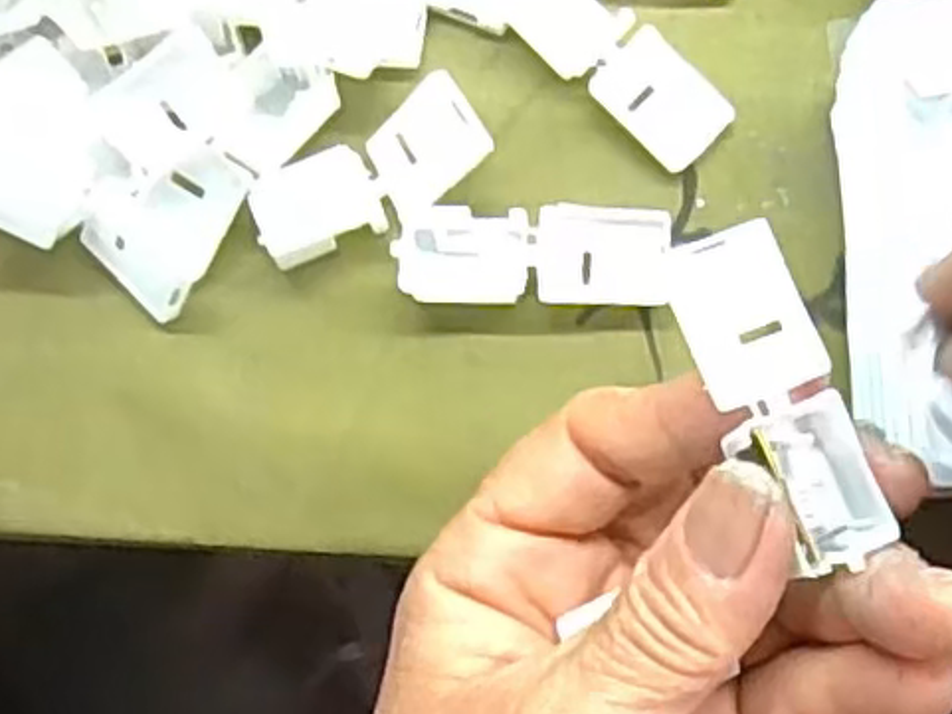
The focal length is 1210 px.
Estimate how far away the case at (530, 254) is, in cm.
25.4
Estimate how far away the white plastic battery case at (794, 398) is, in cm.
18.9
